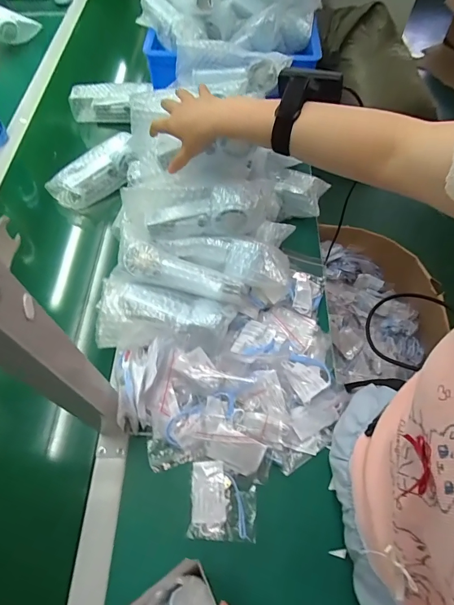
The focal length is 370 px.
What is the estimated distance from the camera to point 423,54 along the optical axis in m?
2.253

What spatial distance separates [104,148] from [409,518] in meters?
0.743

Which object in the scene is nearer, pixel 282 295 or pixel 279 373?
pixel 279 373

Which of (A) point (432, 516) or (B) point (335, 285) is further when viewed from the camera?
(B) point (335, 285)

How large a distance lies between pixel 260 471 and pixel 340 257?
80.0 cm

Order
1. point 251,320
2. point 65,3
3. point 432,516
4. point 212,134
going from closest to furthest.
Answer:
point 432,516 → point 212,134 → point 251,320 → point 65,3

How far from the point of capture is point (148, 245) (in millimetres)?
536

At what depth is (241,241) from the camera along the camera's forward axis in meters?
0.520

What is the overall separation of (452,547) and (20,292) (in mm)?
303

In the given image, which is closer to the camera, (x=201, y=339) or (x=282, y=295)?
(x=201, y=339)

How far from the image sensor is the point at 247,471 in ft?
1.605

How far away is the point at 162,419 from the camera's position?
0.504m

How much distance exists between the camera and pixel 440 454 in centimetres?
21.9

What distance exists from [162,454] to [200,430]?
62 mm

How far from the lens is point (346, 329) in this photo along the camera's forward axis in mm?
1115

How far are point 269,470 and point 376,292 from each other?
0.859m

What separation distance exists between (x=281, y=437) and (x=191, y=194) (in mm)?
347

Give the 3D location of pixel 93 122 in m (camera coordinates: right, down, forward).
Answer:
(-0.308, -0.416, 0.858)

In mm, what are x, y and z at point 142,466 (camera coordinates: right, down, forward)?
(-114, 220, 499)

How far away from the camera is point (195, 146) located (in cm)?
47.6

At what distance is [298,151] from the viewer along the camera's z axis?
415mm

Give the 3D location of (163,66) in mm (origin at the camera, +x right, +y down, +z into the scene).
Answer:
(-126, -470, 740)

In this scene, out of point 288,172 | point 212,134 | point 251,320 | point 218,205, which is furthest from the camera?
point 288,172
